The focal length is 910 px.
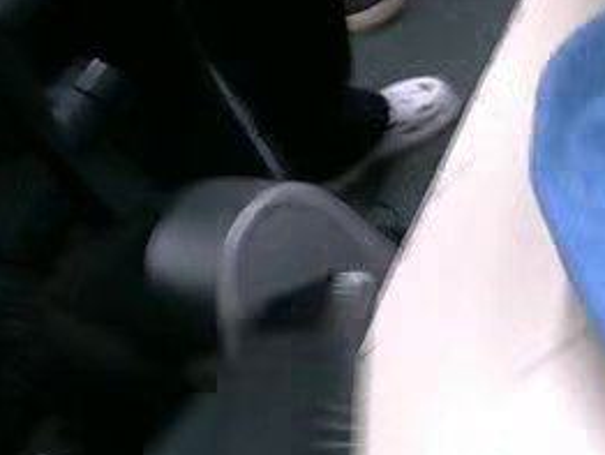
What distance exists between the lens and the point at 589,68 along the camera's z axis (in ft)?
0.500

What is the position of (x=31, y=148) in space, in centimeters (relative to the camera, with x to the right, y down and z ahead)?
(-14.2, -4.2, 50.4)

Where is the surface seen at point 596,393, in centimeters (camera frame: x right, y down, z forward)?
(5.0, 2.8, 14.7)

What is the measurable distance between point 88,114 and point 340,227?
0.669 feet

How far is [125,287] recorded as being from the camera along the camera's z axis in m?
0.342

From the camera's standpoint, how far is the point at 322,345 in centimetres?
7.9

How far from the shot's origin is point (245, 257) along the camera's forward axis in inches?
13.14

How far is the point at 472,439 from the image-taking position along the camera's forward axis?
0.150m

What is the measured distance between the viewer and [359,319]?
0.289 ft

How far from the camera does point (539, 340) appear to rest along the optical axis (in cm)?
15.7

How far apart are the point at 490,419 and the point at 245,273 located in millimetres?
188

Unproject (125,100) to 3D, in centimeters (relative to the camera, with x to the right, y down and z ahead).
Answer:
(-10.0, -7.3, 53.8)

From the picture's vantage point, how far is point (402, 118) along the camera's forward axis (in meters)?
1.128

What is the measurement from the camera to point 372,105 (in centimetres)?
111.3

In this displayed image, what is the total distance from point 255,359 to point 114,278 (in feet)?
0.910

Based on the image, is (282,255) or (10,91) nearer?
(282,255)

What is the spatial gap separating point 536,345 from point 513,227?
1.09 inches

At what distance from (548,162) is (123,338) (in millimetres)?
209
